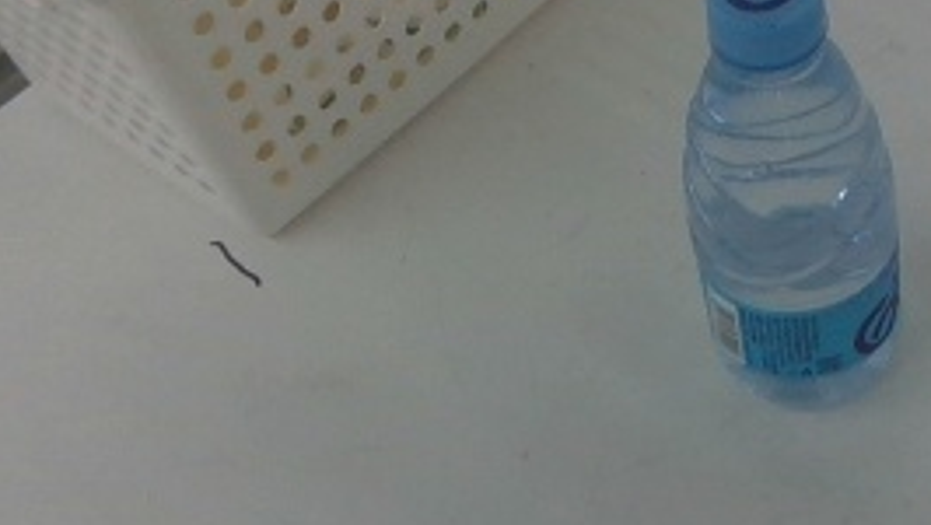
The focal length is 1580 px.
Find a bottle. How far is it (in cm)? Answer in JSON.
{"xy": [785, 162], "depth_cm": 44.2}
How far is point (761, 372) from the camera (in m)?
0.517
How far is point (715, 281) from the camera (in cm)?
49.3
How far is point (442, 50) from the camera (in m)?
0.626
